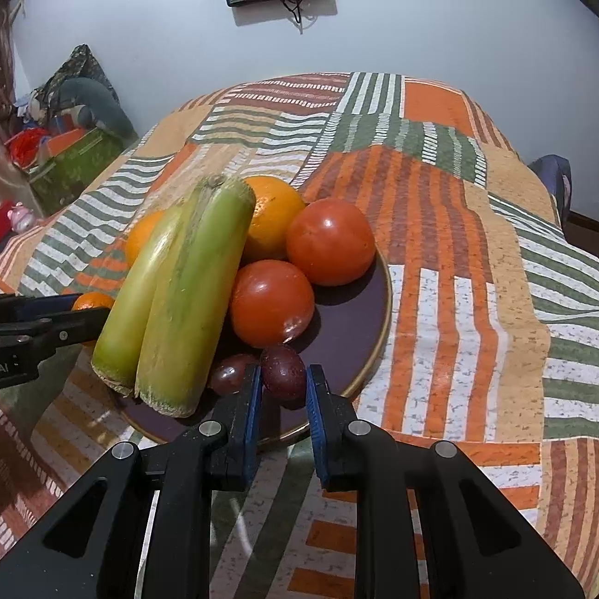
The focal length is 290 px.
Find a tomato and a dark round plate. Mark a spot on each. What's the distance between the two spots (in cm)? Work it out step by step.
Tomato: pixel (330, 242), depth ≈ 13.9 cm
Dark round plate: pixel (345, 335), depth ≈ 13.8 cm
Offset across the image ≈ 4.7 cm
Depth offset = 13.9 - 13.8 = 0.1 cm
Total distance = √(offset across the image² + depth offset²) = √(4.7² + 0.1²) = 4.7 cm
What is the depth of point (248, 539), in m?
0.092
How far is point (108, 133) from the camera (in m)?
1.110
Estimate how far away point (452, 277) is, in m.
0.159
